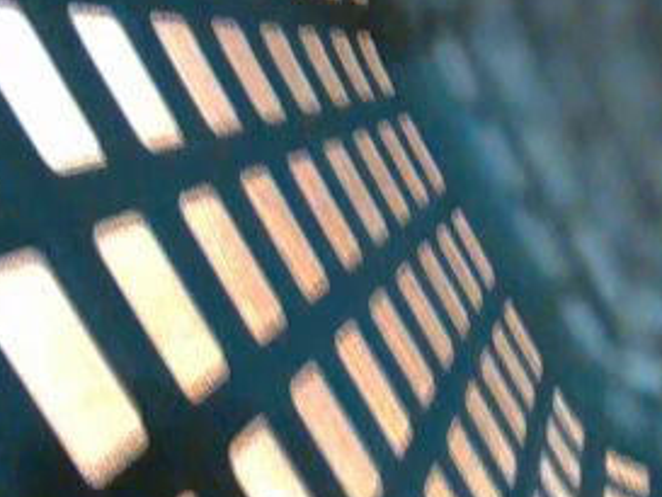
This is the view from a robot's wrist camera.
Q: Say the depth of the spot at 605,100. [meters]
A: approx. 0.277 meters
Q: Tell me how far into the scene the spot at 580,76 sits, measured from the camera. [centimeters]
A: approx. 27.7 centimeters
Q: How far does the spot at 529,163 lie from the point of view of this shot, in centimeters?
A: approx. 28.6 centimeters
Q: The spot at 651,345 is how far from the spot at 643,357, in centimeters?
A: approx. 0.5 centimeters
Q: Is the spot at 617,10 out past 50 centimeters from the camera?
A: no
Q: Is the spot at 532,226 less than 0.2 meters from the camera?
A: no
